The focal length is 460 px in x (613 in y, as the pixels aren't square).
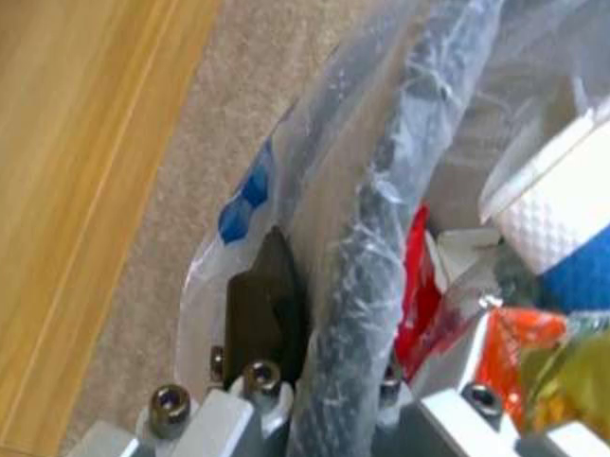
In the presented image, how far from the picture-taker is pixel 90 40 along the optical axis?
17.50 inches

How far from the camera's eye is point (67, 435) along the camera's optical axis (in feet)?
1.296

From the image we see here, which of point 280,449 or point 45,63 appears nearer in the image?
point 280,449

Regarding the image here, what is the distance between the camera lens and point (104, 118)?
41.4 centimetres

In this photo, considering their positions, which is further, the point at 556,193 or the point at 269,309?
the point at 556,193

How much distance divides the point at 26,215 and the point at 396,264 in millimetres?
385

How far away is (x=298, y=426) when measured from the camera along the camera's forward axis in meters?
0.088

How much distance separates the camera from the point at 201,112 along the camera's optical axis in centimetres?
52.7

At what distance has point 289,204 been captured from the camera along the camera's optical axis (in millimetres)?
131

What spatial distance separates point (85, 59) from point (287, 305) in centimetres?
41.0

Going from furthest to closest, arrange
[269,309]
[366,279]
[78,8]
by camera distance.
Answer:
[78,8]
[269,309]
[366,279]

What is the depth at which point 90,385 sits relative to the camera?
0.413m

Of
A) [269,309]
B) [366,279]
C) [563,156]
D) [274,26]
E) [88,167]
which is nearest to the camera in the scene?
[366,279]

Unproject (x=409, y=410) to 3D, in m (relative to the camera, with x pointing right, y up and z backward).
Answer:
(0.020, -0.027, -0.092)

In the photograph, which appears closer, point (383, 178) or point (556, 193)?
point (383, 178)

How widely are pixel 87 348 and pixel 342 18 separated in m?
0.408

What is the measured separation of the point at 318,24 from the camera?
579mm

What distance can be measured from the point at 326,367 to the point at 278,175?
0.199 feet

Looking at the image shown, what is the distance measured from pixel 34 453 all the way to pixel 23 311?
0.092 meters

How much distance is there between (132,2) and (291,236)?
41.9 cm

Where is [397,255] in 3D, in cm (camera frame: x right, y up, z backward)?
(1.7, -0.4, -8.9)

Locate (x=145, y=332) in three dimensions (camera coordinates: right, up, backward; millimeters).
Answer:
(-157, -76, -435)

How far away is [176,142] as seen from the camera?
0.512 m
